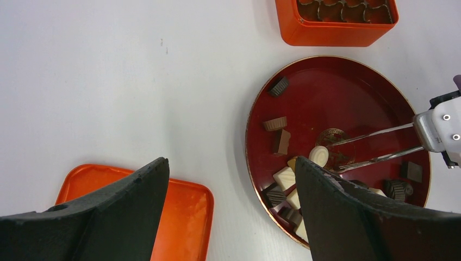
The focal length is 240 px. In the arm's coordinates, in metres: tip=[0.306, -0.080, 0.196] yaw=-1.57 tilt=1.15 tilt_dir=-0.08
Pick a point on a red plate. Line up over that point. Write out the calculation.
Red plate: at (348, 84)
Spot straight below the gripper: (211, 178)
Error right in the image: about 0.232 m
Error up in the image: about 0.158 m
Image right, in the arm's axes = (cos(yaw), sin(yaw)) = (cos(-1.57), sin(-1.57)) = (0.001, -1.000)
Image up, in the arm's axes = (-sin(yaw), cos(yaw)) = (1.000, 0.001)
Move = error right * image right + error up * image up = 0.232 * (0.001, -1.000) + 0.158 * (1.000, 0.001) = (0.158, -0.232) m
Target = tip + move = (0.306, -0.080) + (0.158, -0.232) = (0.464, -0.312) m
Distance to move = sqrt(0.158^2 + (-0.232)^2) = 0.281 m
Already lined up (within 0.02 m)? 0.281 >= 0.02, so no
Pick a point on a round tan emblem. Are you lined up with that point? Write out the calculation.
Round tan emblem: at (335, 148)
Spot straight below the gripper: (211, 178)
Error right in the image: about 0.193 m
Error up in the image: about 0.045 m
Image right, in the arm's axes = (cos(yaw), sin(yaw)) = (cos(-1.57), sin(-1.57)) = (0.001, -1.000)
Image up, in the arm's axes = (-sin(yaw), cos(yaw)) = (1.000, 0.001)
Move = error right * image right + error up * image up = 0.193 * (0.001, -1.000) + 0.045 * (1.000, 0.001) = (0.045, -0.193) m
Target = tip + move = (0.306, -0.080) + (0.045, -0.193) = (0.351, -0.273) m
Distance to move = sqrt(0.045^2 + (-0.193)^2) = 0.198 m
Lined up (within 0.02 m)? 0.198 >= 0.02, so no
